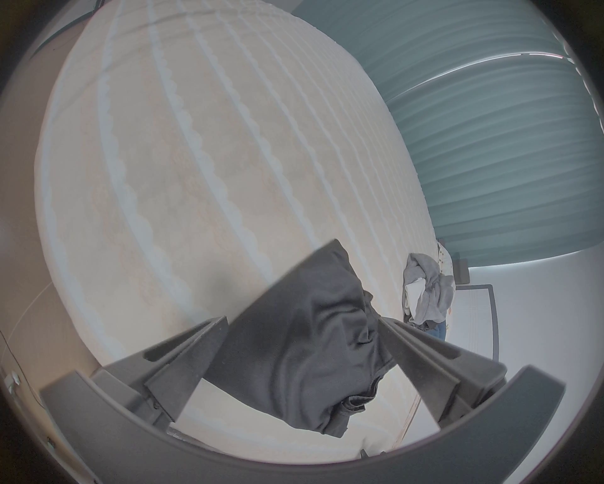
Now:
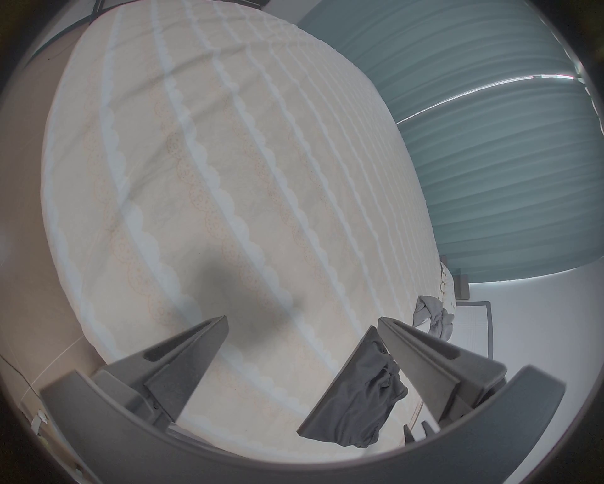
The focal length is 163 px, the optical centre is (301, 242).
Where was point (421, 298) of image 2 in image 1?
[413, 256]
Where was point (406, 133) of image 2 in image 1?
[397, 111]
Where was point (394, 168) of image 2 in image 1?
[372, 119]
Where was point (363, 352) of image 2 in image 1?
[316, 263]
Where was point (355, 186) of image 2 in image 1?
[309, 98]
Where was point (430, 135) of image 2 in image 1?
[421, 112]
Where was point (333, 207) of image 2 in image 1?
[276, 98]
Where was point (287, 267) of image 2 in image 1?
[204, 116]
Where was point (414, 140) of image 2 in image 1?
[406, 117]
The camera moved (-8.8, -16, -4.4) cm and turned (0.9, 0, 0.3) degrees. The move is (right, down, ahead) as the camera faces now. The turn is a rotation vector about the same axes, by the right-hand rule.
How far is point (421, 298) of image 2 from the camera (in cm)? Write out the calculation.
In image 1: (413, 256)
Lens distortion: too large to triangulate
Estimated depth ≈ 50.7 cm
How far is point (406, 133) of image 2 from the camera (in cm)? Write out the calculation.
In image 1: (397, 111)
Lens distortion: too large to triangulate
Estimated depth ≈ 106.9 cm
